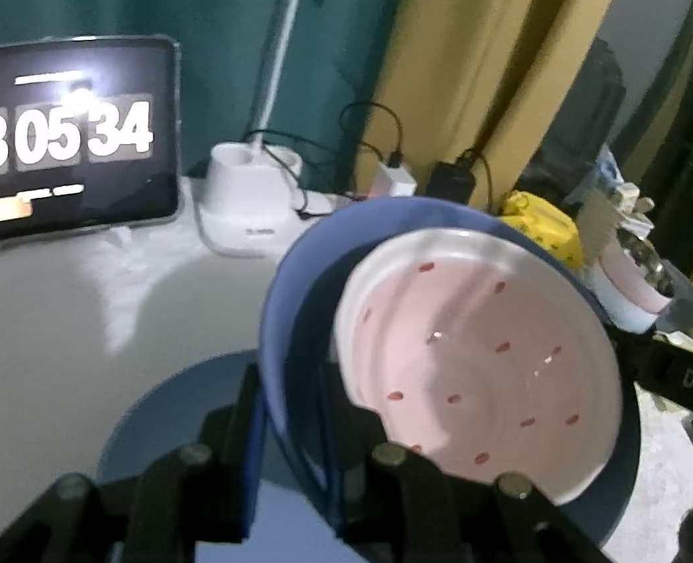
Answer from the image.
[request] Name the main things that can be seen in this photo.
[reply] Blue dishes, a pink and white bowl, a screen, cables, chargers, curtains
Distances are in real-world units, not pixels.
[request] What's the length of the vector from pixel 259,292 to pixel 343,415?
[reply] 25.3 cm
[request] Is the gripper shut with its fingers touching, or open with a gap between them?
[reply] The gripper is open, with a gap between its fingers.
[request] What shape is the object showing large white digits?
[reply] A rectangle with rounded corners
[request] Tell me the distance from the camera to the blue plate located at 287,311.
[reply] 13.6 cm
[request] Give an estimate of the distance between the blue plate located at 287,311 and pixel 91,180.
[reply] 27.0 cm
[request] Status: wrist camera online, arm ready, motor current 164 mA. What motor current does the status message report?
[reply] The reported motor current is 164 mA.
